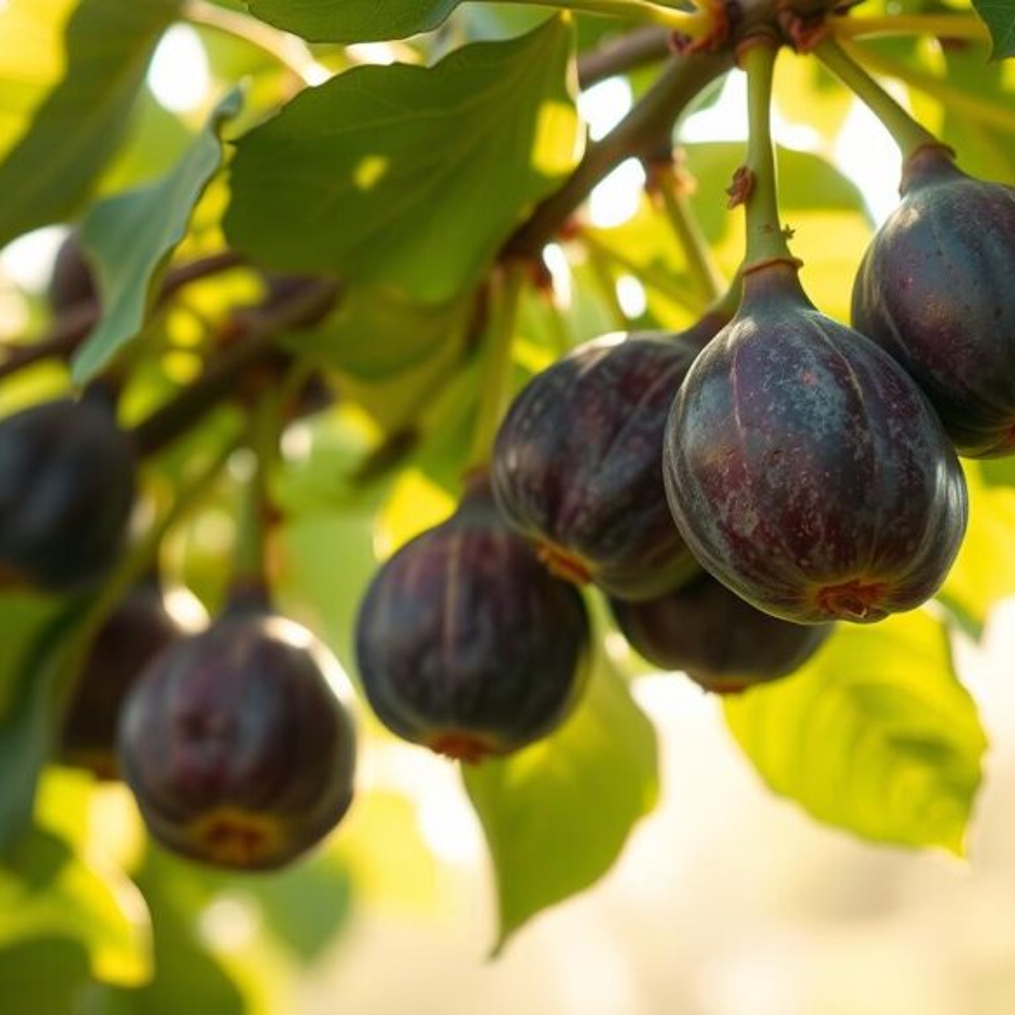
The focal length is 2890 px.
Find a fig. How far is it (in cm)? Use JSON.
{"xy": [811, 464], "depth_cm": 43.1}
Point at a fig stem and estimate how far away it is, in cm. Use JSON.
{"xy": [762, 162], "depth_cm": 49.1}
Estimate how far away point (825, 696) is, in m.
0.620
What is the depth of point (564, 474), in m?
0.497
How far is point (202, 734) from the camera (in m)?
0.594
